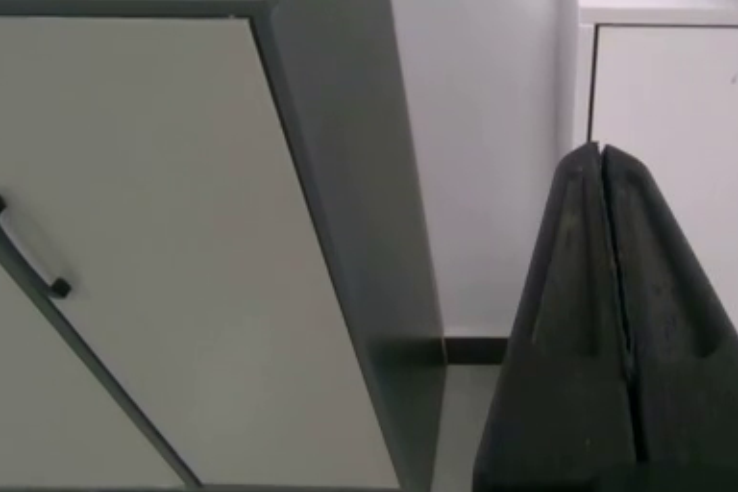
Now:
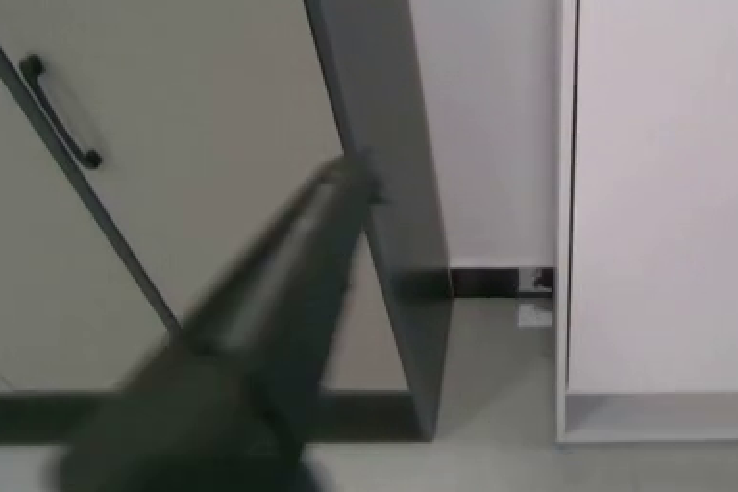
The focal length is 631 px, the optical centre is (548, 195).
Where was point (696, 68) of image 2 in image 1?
[712, 214]
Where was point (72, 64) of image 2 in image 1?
[37, 202]
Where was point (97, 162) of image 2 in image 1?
[65, 290]
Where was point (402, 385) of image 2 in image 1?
[392, 483]
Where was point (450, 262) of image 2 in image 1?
[444, 331]
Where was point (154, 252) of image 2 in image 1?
[130, 369]
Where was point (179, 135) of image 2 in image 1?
[155, 268]
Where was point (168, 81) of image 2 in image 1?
[141, 220]
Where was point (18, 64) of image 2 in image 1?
out of view
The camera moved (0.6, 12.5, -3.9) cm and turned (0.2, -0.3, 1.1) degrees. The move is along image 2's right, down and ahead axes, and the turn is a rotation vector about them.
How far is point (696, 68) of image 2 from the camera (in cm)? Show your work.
In image 1: (712, 214)
Lens distortion: small
Corrected for the turn = (712, 214) rotated by (-0.2, 0.3, -1.1) degrees = (716, 213)
Disparity in y = 213 - 68 = 145 px
Pixels from centre = 213 - 195 = 18 px
Depth = (focal length * move down - pixels from centre * move ahead) / disparity = (631 * 12.5 - 18 * (-3.9)) / 145 = (7887.5 - (-70.2)) / 145 = 7957.7 / 145 = 54.9 cm
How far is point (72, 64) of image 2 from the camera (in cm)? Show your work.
In image 1: (37, 202)
Lens distortion: too large to triangulate
Estimated depth ~ 52.6 cm
